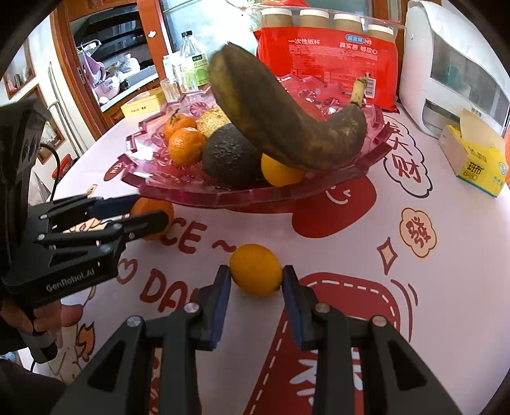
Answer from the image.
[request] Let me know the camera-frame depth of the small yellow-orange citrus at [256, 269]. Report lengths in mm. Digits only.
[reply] 107
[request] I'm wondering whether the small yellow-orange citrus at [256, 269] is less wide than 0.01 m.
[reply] no
